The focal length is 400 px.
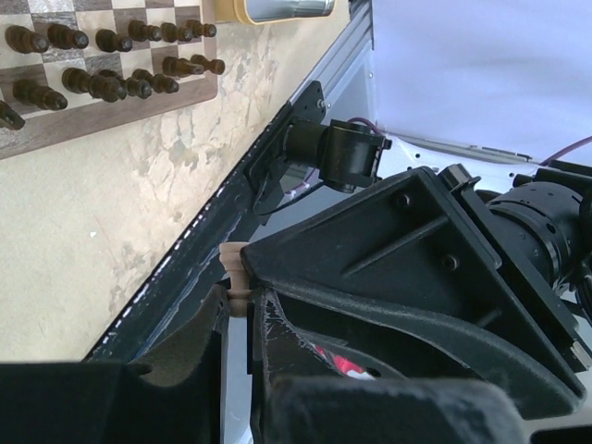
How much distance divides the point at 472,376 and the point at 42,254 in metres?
0.331

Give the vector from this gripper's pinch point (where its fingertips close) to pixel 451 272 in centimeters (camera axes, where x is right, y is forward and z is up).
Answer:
(7.8, 0.9, 0.7)

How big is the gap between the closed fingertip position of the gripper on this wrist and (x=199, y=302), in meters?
0.404

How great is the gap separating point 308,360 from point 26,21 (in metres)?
0.281

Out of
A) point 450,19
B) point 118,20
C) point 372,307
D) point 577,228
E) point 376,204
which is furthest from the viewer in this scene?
point 450,19

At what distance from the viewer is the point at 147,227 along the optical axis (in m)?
0.416

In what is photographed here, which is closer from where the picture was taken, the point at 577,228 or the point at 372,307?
the point at 372,307

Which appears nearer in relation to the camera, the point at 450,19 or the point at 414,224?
the point at 414,224

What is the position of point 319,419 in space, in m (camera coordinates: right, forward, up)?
(0.002, 0.031, -0.015)

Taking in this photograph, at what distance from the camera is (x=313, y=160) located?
21.88 inches

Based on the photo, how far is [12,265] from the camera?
11.85 inches

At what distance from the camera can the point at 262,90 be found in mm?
516

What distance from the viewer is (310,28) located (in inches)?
22.40

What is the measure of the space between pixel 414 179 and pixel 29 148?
0.848 ft

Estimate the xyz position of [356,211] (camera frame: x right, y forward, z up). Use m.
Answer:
(0.023, 0.157, 0.004)

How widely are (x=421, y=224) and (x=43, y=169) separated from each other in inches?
11.37

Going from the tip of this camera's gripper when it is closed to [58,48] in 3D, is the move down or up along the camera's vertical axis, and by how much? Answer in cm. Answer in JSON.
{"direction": "up", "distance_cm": 14.5}

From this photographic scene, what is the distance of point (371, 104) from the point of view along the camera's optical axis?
0.839 m

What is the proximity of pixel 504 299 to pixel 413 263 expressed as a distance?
0.034m

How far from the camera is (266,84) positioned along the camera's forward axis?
0.521m

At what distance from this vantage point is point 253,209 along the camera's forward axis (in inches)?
22.53

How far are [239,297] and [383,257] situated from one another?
5.8 centimetres

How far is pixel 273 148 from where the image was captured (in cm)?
56.3

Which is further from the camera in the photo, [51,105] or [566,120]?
[566,120]

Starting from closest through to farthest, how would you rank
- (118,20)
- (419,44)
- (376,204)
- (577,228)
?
(376,204) → (577,228) → (118,20) → (419,44)

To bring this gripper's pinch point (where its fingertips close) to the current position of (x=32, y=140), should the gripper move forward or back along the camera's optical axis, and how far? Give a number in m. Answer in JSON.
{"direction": "forward", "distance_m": 0.118}

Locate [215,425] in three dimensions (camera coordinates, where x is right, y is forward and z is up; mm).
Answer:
(-13, 64, -34)
